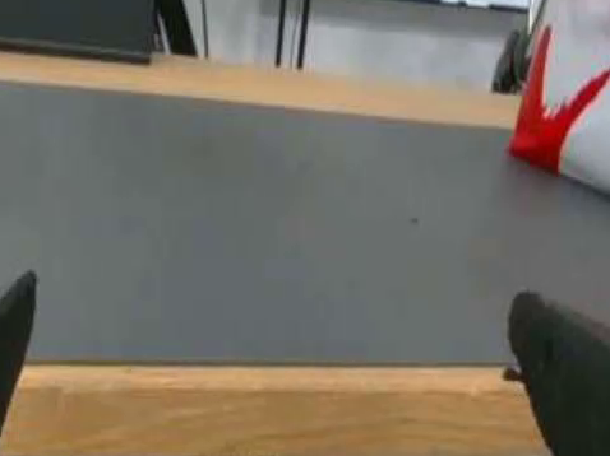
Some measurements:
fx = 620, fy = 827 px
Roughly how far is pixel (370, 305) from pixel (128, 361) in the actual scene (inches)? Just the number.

4

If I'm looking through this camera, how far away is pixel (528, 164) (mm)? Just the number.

548

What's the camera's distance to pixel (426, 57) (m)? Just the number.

3.40

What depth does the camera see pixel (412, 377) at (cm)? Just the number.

24

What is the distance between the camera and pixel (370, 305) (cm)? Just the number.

28

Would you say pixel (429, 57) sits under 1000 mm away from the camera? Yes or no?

No.

